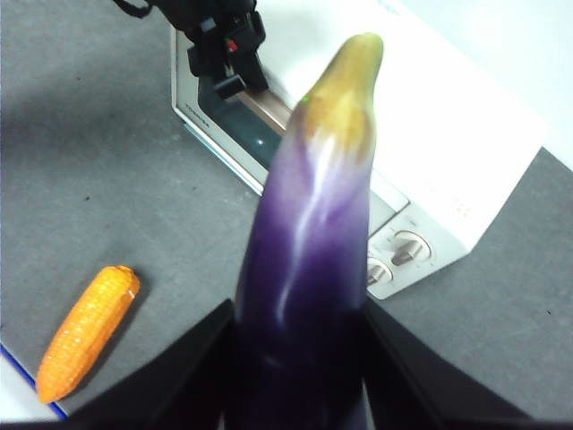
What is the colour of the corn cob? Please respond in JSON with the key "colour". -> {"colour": "orange-yellow"}
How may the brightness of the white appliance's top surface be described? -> Very bright and overexposed
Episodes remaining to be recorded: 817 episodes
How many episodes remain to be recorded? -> There are 817 episodes remaining to be recorded.
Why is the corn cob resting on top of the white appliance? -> It is not; it lies on the grey surface.
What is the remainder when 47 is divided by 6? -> The remainder when 47 is divided by 6 is 5.
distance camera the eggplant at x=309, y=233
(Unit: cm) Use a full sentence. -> The distance from the camera to the eggplant at x=309, y=233 is 8.8 centimeters.
